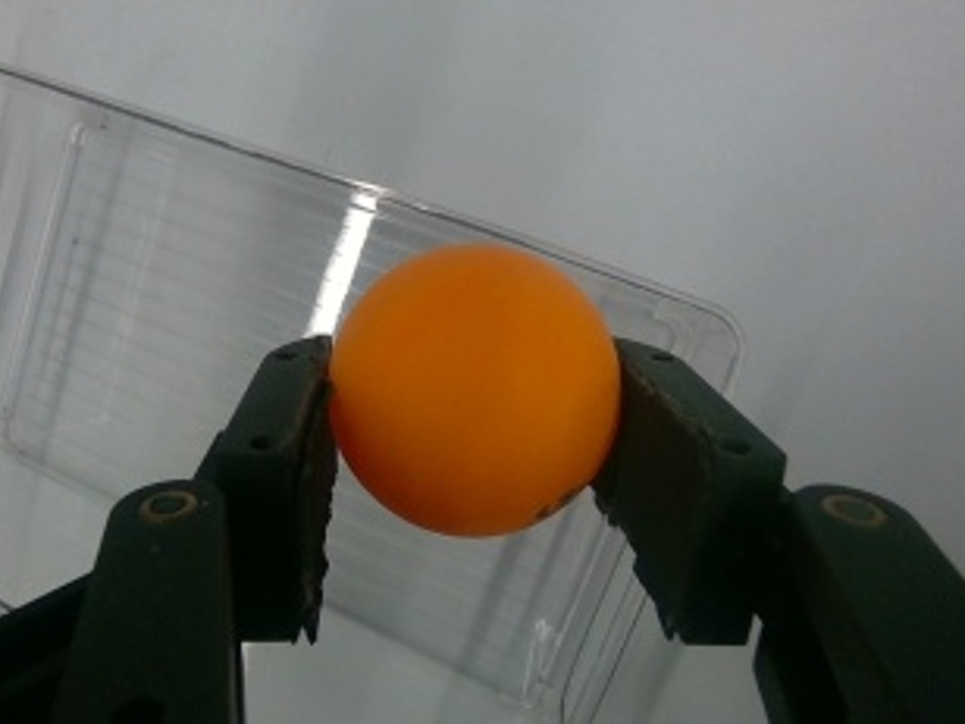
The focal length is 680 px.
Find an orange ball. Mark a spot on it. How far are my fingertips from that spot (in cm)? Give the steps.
Where the fingertips would meet: pixel (465, 393), depth: about 11.4 cm
Orange ball: pixel (474, 368), depth: about 7.5 cm
Forward = object depth - fingertip depth = 7.5 - 11.4 = -3.9 cm
Right of the fingertips: about -0.2 cm
Down from the fingertips: about -0.5 cm
Distance = sqrt(forward^2 + right^2 + down^2) = sqrt((-3.9)^2 + (-0.2)^2 + (-0.5)^2) = 3.9 cm
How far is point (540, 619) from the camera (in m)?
0.249
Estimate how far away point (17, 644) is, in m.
0.059
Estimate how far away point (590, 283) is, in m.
0.236
